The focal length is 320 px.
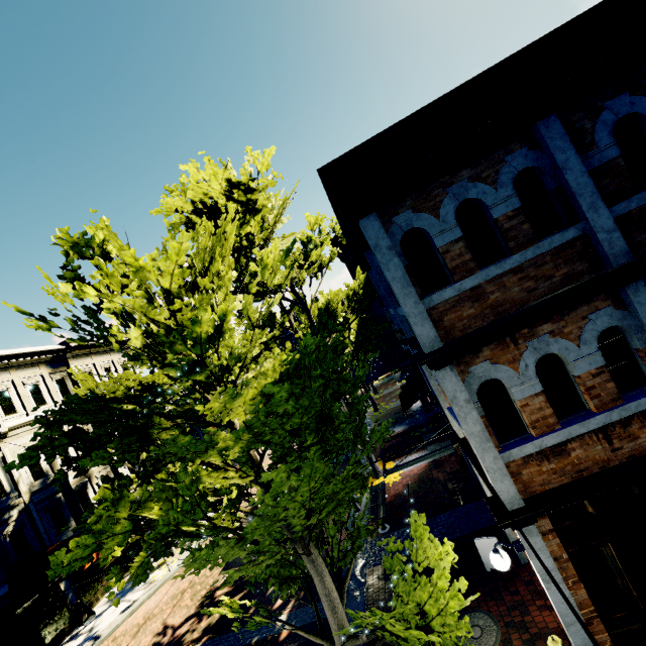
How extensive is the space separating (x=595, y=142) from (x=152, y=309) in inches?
276

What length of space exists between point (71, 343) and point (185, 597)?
16463 mm

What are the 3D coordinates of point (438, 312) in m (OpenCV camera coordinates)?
(1.93, -0.18, 5.41)

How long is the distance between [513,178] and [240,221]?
1031 centimetres

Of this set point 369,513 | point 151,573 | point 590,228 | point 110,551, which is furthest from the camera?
point 151,573

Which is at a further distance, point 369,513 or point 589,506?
point 369,513

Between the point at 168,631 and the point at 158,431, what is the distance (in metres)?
12.8

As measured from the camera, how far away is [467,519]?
10.3 m

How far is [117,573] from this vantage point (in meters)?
3.73

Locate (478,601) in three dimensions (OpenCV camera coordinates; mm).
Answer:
(3704, 6605, 7672)

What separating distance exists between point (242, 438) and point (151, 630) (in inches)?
578

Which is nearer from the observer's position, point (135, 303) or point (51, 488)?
point (135, 303)

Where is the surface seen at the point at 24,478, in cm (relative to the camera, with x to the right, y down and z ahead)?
(-1521, 795, 1647)

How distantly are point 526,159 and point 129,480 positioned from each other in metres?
7.92

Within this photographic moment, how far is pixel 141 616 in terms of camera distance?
1405 cm

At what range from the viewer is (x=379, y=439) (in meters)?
5.23

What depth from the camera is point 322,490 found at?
15.2ft

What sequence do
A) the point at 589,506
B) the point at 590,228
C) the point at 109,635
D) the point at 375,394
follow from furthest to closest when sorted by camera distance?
the point at 375,394
the point at 109,635
the point at 589,506
the point at 590,228

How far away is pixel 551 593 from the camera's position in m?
5.13

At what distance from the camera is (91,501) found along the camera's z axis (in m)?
18.8

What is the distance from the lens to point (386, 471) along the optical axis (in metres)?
9.43

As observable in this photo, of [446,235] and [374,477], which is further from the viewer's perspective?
[374,477]

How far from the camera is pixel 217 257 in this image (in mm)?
5949
